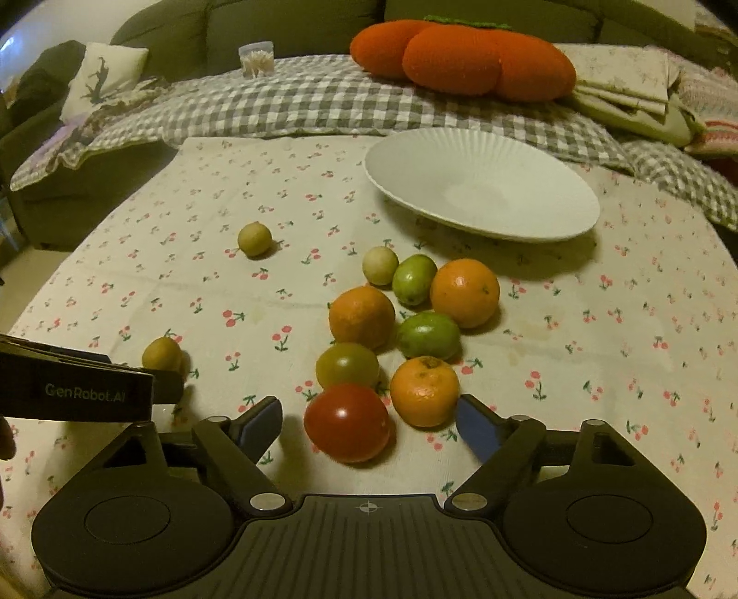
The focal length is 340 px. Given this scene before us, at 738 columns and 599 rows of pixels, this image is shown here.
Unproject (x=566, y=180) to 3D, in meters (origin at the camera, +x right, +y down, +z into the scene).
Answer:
(0.192, -0.135, 0.277)

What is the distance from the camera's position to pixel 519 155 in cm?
31.3

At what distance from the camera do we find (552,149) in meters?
0.356

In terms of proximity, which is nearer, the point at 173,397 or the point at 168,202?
the point at 173,397

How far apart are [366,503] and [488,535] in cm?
2.3

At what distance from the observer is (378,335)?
0.602 feet

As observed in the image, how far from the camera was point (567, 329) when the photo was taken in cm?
19.9

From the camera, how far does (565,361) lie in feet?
0.599

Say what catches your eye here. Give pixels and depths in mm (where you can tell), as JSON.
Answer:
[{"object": "orange pumpkin cushion", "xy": [461, 60], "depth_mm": 327}, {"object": "green tomato", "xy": [347, 365], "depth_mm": 164}, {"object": "white ribbed plate", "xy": [531, 221], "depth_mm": 265}, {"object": "white pillow", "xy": [99, 79]}, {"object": "grey checked blanket", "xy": [300, 106], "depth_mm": 406}, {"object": "pale fruit", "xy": [379, 266], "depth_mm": 220}]

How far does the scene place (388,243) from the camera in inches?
10.14

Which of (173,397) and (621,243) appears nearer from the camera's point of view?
(173,397)

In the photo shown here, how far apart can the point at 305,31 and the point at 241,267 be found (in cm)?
88.3

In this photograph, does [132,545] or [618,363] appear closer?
[132,545]

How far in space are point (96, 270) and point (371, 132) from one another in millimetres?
360

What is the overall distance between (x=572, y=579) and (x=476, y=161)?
364mm

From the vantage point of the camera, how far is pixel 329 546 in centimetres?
4.6

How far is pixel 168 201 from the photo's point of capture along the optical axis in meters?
0.331

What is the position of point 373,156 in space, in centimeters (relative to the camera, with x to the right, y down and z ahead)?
(0.3, -14.4, 28.2)
